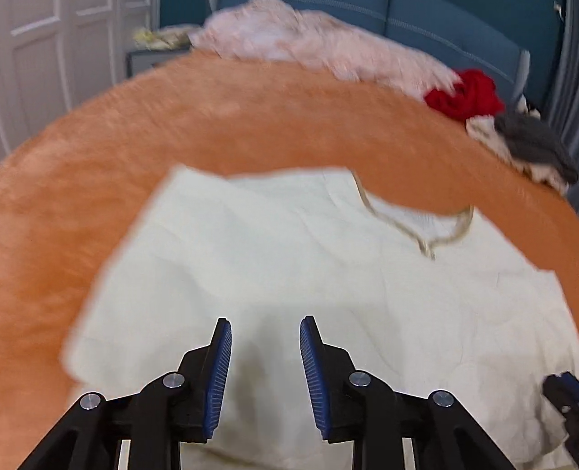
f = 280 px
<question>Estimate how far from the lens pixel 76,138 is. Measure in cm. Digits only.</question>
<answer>35.4</answer>
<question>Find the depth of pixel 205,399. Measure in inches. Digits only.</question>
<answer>2.7</answer>
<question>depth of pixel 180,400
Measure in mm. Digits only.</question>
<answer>65</answer>
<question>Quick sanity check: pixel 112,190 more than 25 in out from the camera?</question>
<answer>No</answer>
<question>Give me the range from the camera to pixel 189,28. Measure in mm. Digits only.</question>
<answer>1171</answer>
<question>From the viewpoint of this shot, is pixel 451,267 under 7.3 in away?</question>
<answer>No</answer>
